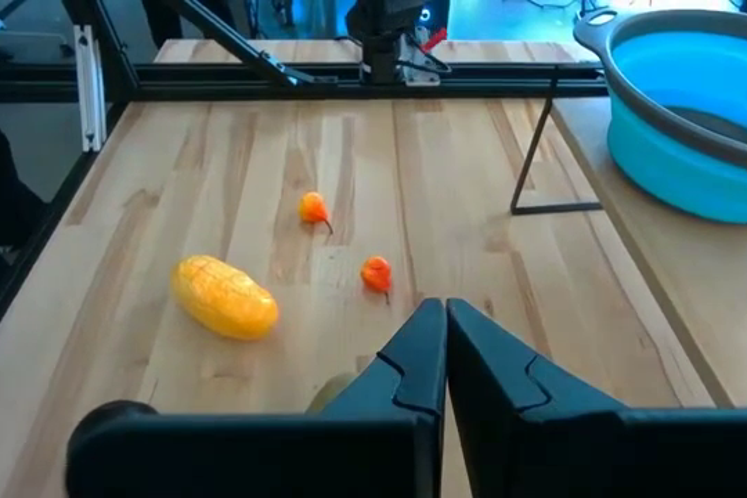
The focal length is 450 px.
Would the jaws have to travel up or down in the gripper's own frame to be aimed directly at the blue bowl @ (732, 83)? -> Up.
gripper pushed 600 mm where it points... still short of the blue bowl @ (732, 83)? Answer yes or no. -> No.
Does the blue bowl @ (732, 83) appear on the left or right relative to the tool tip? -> Right.
